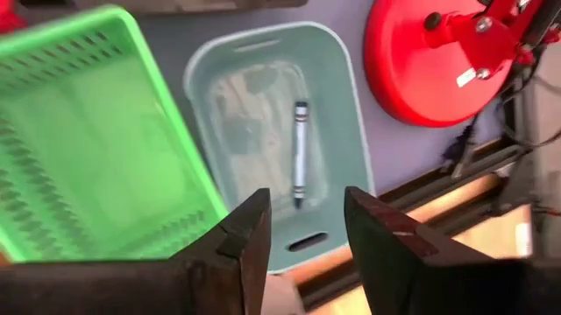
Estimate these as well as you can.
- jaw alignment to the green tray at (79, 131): left 15.0 cm; up 0.2 cm
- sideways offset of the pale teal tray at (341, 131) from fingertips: right 3.6 cm
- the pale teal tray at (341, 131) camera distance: 21.4 cm
